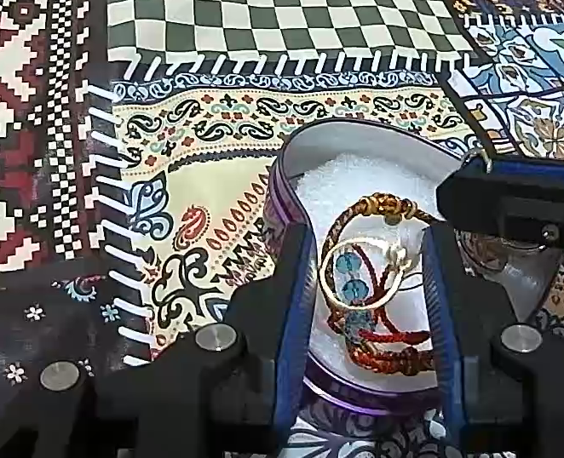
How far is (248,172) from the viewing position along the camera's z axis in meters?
0.194

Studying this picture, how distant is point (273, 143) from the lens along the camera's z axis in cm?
20.7

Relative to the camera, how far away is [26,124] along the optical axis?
0.643 ft

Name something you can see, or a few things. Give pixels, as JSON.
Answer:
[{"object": "gold ring bangle", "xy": [360, 271]}]

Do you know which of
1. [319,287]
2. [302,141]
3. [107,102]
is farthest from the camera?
[107,102]

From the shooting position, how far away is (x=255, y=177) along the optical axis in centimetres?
19.3

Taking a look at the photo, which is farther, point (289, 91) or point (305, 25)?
point (305, 25)

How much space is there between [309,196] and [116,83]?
3.98 inches

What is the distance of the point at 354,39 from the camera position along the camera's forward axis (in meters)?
0.253

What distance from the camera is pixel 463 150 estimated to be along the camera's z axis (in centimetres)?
22.7

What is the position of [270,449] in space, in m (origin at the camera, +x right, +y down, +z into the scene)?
(-0.003, 0.035, 0.077)

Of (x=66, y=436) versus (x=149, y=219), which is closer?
(x=66, y=436)

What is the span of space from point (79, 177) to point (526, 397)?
172mm

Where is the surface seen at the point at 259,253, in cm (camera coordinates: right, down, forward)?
(-0.8, 0.8, 17.7)

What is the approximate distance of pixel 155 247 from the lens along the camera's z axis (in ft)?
0.604

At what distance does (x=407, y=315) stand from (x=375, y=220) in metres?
0.033

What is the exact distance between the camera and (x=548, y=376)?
70 mm

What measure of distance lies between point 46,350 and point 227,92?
0.126 m
